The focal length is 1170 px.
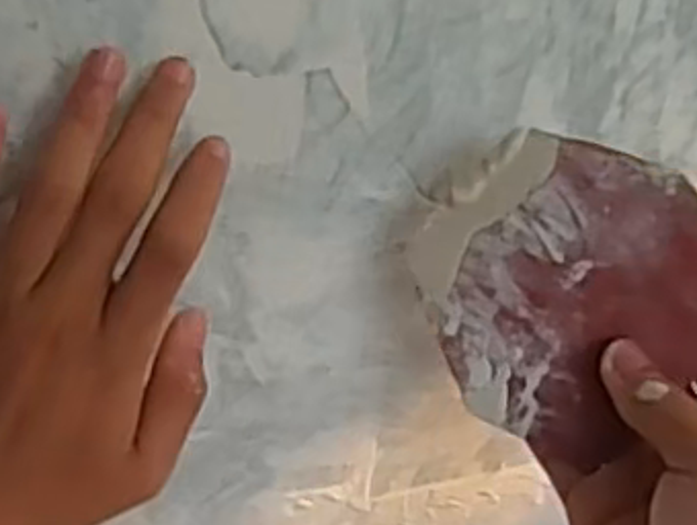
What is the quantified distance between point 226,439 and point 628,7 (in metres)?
0.220

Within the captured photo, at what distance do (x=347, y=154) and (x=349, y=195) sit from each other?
0.016 metres

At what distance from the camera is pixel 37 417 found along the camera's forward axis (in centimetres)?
35.0

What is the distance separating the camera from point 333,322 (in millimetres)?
444

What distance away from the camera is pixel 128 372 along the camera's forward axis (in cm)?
36.0

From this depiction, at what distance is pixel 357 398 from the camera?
0.460 meters

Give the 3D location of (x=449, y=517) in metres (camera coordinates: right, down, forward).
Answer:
(0.043, 0.109, 0.501)

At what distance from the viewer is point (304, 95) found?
40.4 cm

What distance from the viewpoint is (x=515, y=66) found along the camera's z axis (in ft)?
1.407

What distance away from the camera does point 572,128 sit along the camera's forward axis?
0.446 metres

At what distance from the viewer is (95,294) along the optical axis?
0.354 meters

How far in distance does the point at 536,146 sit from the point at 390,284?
82 mm

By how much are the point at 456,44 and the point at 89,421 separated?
18.3 centimetres

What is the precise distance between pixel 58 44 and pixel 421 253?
5.54 inches

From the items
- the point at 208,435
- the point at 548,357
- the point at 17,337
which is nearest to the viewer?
the point at 17,337

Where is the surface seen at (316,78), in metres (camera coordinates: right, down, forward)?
(-0.011, -0.063, 0.403)

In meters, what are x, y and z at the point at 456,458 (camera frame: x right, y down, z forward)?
(0.045, 0.082, 0.488)

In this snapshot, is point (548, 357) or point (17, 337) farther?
point (548, 357)

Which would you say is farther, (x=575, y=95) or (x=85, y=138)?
(x=575, y=95)

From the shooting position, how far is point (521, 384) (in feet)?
1.308

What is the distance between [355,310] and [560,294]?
0.278ft

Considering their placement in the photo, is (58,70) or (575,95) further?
(575,95)

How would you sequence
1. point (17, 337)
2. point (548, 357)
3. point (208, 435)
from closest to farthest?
point (17, 337) → point (548, 357) → point (208, 435)
